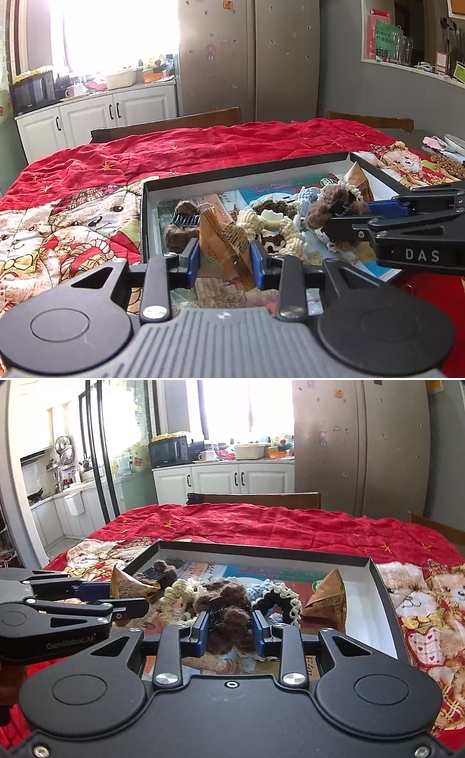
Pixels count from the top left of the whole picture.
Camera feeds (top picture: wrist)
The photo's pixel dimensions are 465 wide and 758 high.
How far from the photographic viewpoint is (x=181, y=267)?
0.365ft

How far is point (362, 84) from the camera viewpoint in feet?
3.662

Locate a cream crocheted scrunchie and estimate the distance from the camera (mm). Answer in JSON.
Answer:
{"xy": [271, 224], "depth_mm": 219}

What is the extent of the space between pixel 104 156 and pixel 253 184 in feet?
0.960

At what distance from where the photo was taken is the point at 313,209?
0.609 feet

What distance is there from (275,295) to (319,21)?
64.87 inches

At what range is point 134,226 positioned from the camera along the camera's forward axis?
0.832ft

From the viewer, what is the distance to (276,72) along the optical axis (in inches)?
51.19

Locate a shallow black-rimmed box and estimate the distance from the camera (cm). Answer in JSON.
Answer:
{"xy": [243, 173], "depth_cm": 30.5}

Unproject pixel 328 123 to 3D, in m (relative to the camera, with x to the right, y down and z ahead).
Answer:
(0.269, -0.182, 0.603)

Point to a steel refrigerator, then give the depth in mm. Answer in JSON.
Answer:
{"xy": [249, 50], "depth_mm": 1197}

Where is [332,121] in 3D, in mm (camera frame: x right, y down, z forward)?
(287, -189, 607)

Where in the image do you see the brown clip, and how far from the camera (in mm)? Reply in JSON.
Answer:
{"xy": [325, 211], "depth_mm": 180}

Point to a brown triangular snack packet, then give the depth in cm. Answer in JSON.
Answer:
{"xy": [224, 240], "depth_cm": 14.5}

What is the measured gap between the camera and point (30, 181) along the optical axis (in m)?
0.333

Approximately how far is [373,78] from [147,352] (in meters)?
1.428

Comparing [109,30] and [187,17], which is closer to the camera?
[187,17]

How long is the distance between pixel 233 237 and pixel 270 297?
69mm

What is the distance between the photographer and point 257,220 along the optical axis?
0.209 metres

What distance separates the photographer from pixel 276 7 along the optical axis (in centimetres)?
108.4

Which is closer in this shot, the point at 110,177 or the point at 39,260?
the point at 39,260

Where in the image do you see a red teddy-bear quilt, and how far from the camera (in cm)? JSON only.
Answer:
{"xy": [69, 215], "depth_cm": 26.8}
